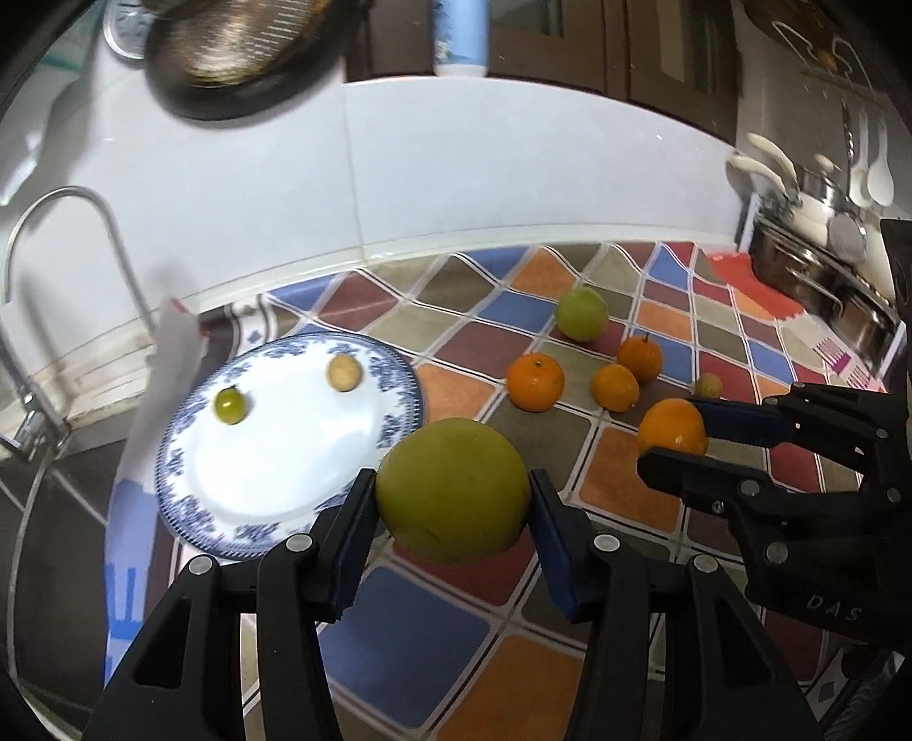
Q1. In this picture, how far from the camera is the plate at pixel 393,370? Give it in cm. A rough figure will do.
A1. 27

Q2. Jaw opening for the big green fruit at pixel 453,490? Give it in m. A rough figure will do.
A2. 0.05

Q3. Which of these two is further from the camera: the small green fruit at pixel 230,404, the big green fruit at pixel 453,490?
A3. small green fruit

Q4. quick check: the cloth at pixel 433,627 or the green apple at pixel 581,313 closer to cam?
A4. cloth

